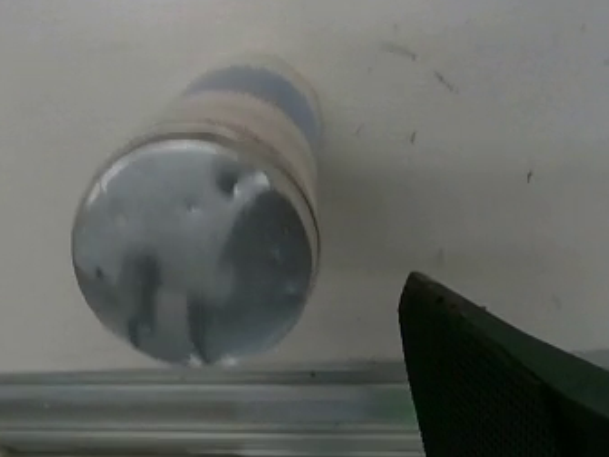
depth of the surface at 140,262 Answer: 15.9 cm.
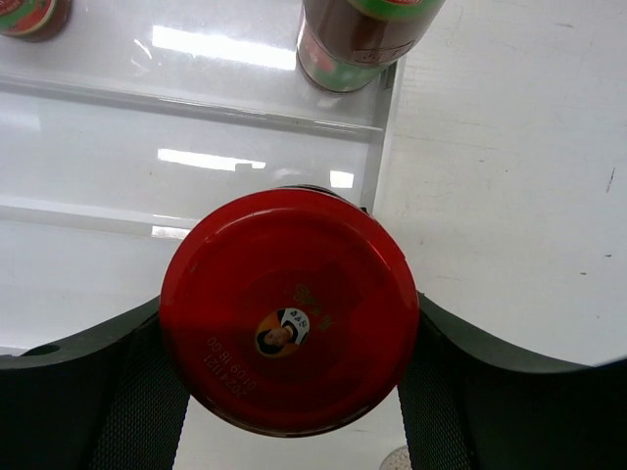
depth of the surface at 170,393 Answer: 11.0 cm.
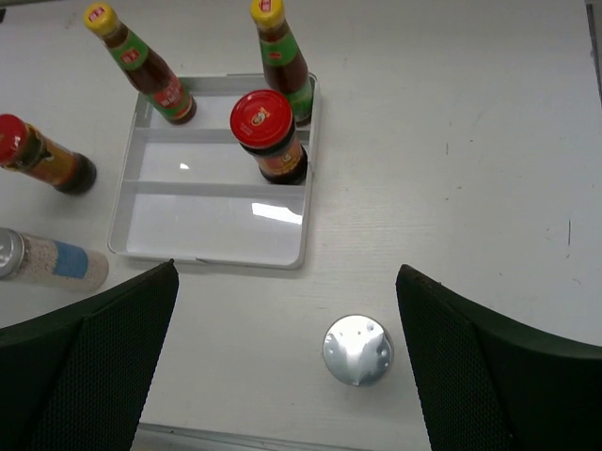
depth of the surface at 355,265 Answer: 46.7 cm.
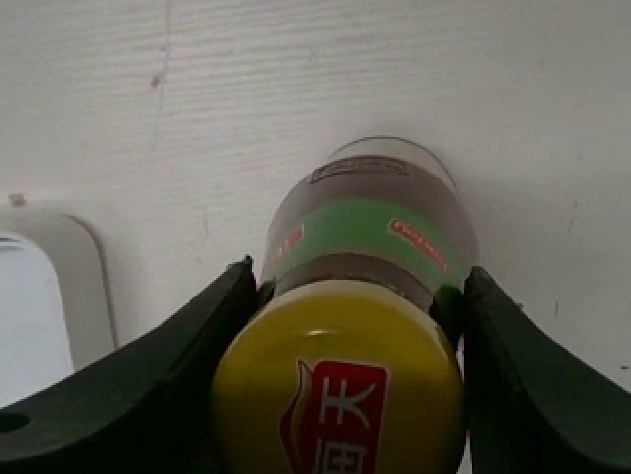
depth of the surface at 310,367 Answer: 9.8 cm.
